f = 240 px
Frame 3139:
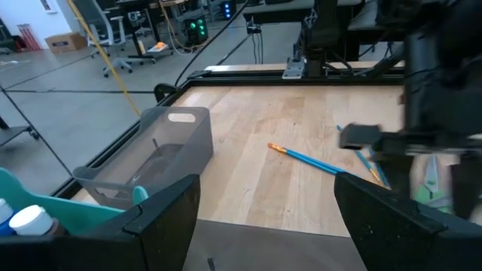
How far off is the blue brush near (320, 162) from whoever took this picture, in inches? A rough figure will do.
15 in
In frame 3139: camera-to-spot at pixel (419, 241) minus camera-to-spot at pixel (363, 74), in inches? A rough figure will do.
-21 in
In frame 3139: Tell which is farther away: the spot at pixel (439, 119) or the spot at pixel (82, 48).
The spot at pixel (82, 48)
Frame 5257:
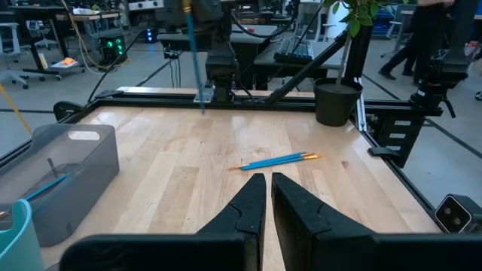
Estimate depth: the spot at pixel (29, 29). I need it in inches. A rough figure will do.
135 in
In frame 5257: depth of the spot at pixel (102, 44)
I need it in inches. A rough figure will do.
166 in
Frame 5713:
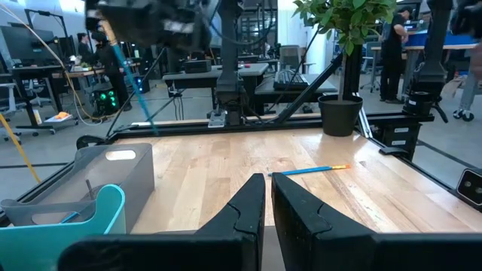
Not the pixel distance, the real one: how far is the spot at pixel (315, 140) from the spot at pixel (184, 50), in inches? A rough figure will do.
17 in
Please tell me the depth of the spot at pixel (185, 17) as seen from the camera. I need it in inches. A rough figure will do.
13 in
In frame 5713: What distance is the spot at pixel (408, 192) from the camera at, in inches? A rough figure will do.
16 in
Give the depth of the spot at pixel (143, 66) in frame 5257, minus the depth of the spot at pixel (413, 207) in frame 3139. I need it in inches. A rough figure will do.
159 in
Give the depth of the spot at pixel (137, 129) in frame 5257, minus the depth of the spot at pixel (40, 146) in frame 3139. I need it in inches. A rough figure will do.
-68 in
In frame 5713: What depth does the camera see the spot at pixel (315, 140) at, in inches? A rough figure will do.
26 in
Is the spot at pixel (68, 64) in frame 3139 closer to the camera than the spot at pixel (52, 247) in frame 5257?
No
